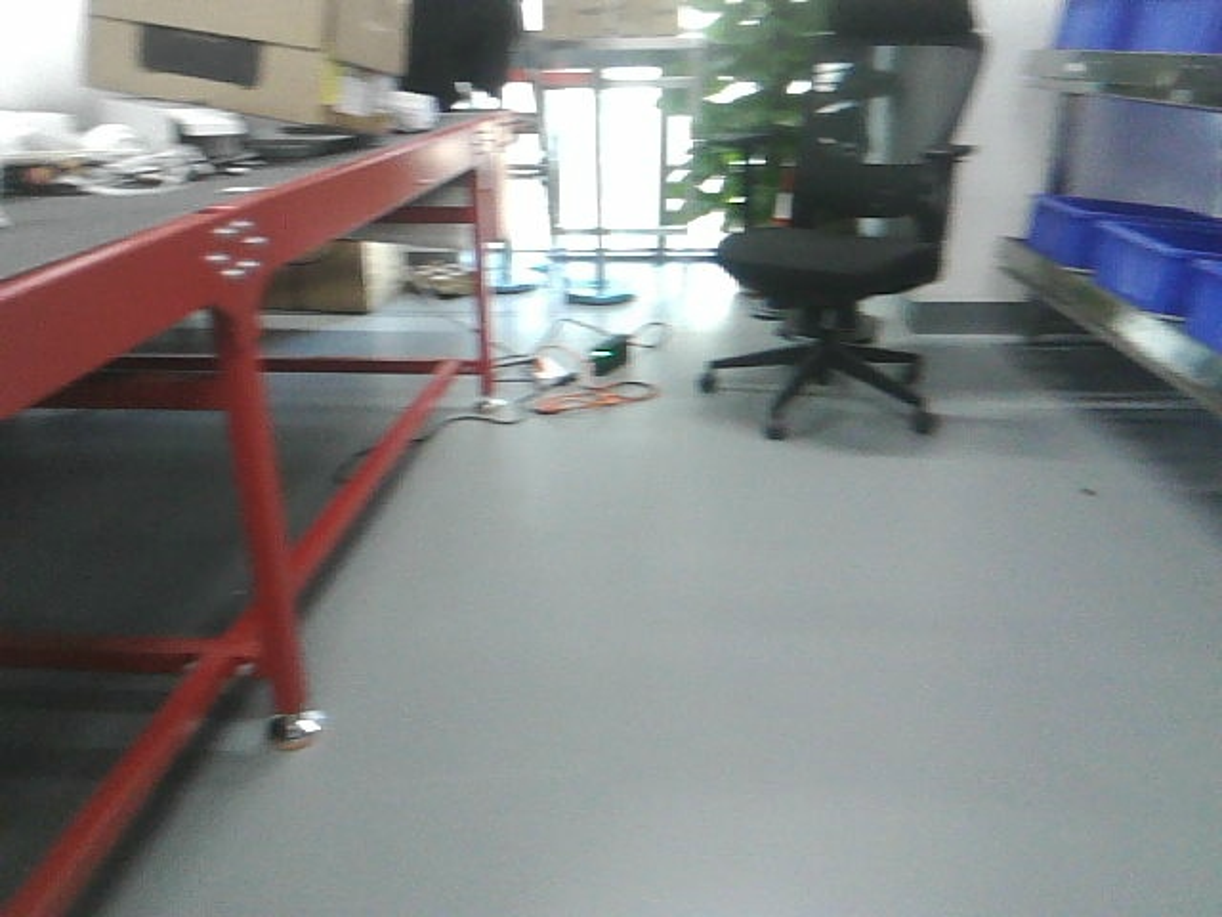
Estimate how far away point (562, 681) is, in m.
1.586
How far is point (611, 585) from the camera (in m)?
1.871
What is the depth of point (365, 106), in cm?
171.6
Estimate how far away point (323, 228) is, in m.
1.377
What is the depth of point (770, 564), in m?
1.864
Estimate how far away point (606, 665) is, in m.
1.606
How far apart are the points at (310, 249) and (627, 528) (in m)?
1.010
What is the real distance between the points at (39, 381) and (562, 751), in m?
0.909
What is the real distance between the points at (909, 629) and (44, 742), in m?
1.434
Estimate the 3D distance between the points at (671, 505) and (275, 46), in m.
1.248
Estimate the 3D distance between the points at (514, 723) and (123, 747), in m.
0.601
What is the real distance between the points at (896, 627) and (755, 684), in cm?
29.4
